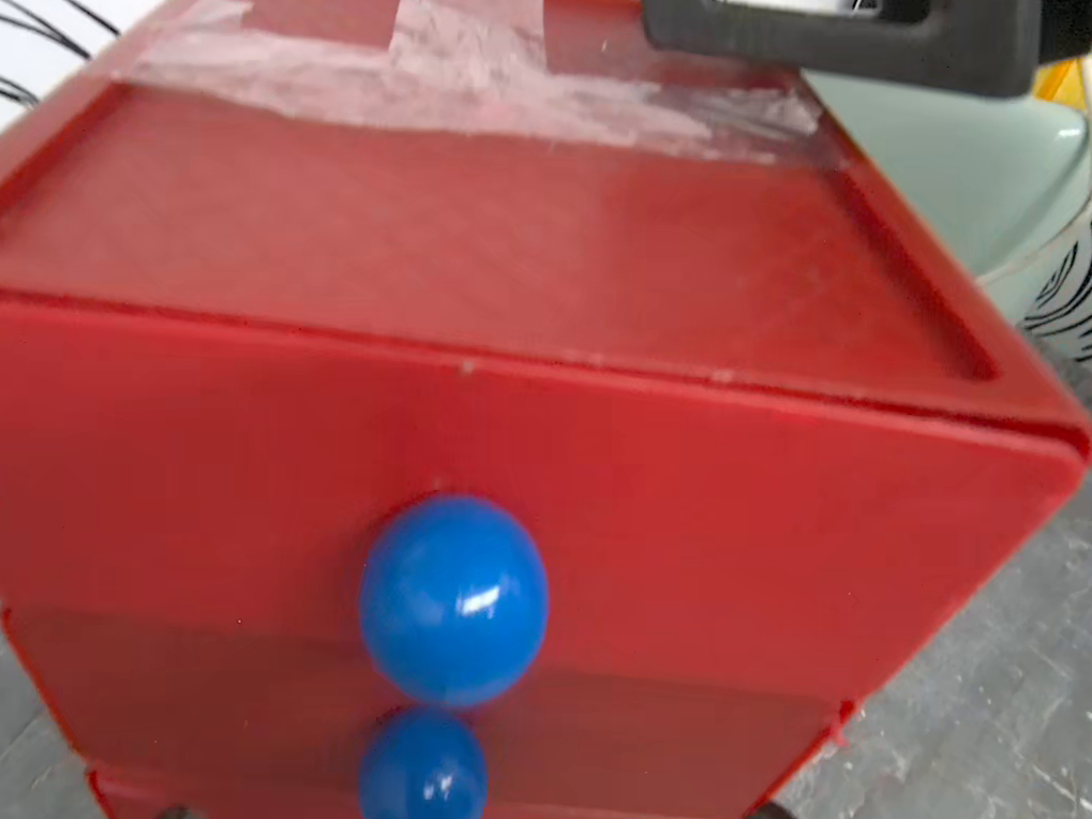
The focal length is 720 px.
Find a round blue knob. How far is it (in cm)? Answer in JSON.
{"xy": [457, 575], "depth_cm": 10.6}
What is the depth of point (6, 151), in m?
0.123
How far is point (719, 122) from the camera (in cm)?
17.6
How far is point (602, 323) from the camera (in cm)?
11.2
